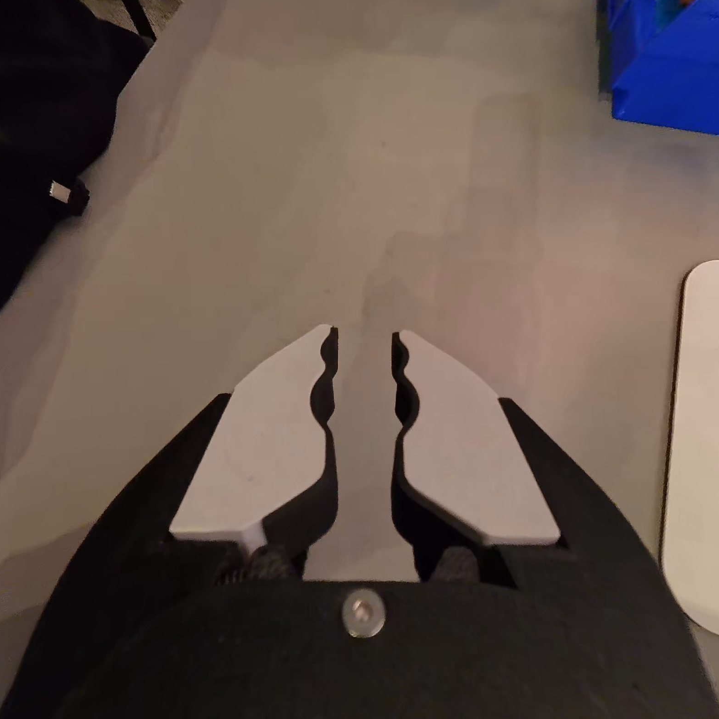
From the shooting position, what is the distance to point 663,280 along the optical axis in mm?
248

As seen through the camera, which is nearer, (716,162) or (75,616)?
(75,616)

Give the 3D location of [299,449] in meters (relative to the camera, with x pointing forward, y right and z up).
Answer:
(0.080, -0.013, -0.019)

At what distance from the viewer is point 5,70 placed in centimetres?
21.0

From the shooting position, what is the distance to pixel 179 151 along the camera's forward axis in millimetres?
270

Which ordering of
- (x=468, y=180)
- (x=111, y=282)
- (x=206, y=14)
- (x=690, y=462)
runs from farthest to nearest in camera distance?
(x=206, y=14) > (x=468, y=180) > (x=111, y=282) > (x=690, y=462)

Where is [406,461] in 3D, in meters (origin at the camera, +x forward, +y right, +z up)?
(0.077, 0.010, -0.021)

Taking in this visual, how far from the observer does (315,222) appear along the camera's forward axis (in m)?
0.256

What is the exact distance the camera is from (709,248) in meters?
0.255

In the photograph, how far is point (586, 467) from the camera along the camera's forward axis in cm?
21.5

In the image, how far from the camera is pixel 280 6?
1.018 ft

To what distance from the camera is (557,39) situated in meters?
0.306

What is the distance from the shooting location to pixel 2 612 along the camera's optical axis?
19.2 centimetres

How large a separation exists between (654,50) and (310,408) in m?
0.322

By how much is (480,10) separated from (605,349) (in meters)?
0.311

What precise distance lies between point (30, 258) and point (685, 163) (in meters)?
0.470

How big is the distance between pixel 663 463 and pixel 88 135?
42.9 centimetres

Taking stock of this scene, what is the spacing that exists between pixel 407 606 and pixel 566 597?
0.082 feet

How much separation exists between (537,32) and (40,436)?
474 mm

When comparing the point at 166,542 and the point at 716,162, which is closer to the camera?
the point at 166,542

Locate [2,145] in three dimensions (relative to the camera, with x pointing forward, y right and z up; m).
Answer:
(0.208, -0.201, 0.121)

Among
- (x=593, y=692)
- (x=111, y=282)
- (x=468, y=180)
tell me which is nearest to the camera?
(x=593, y=692)

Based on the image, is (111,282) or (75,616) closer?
(75,616)
